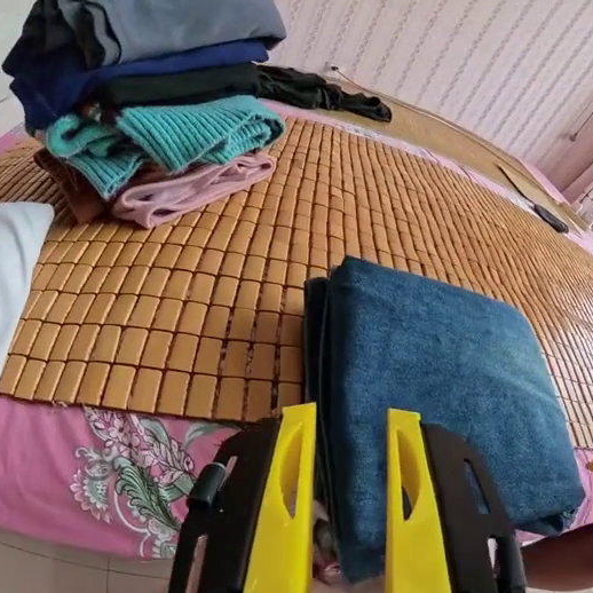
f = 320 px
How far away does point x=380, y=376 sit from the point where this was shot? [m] 0.245 metres
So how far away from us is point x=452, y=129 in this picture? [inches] 59.3 inches
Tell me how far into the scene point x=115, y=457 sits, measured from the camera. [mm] 216 millimetres
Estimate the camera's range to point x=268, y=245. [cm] 42.0 centimetres
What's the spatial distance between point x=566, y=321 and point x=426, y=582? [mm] 694 millimetres
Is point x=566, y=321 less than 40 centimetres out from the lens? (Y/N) N
